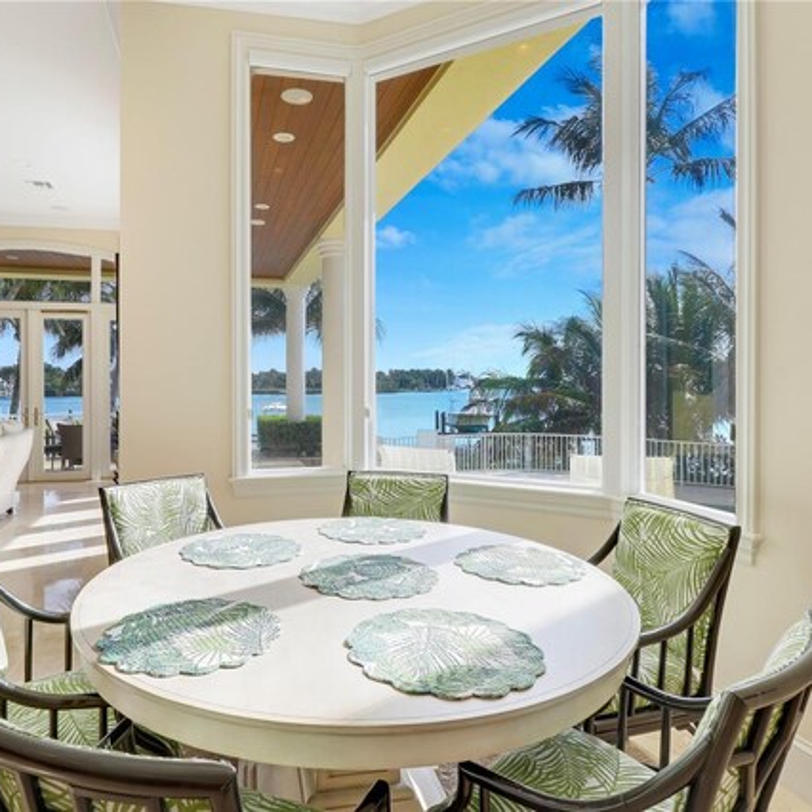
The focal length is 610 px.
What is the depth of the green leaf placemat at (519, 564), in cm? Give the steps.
Edges: (455, 559), (585, 570)
Physical size ≈ 35.3 cm
Size in the image = √((585 − 455)² + (570 − 559)²) = 130 px
Depth = focal length × physical size ÷ size in the image = 610 × 35.3 ÷ 130 = 165.6 cm
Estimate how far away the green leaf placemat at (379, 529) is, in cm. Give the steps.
Edges: (318, 531), (426, 531)
Physical size ≈ 36.5 cm
Size in the image = 426 − 318 = 108 px
Depth = focal length × physical size ÷ size in the image = 610 × 36.5 ÷ 108 = 206.2 cm
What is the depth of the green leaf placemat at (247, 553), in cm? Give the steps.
Edges: (180, 550), (300, 550)
Physical size ≈ 35.5 cm
Size in the image = 300 − 180 = 120 px
Depth = focal length × physical size ÷ size in the image = 610 × 35.5 ÷ 120 = 180.5 cm
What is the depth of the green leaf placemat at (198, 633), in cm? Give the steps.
Edges: (93, 649), (280, 628)
Physical size ≈ 36.3 cm
Size in the image = √((280 − 93)² + (649 − 628)²) = 188 px
Depth = focal length × physical size ÷ size in the image = 610 × 36.3 ÷ 188 = 117.8 cm
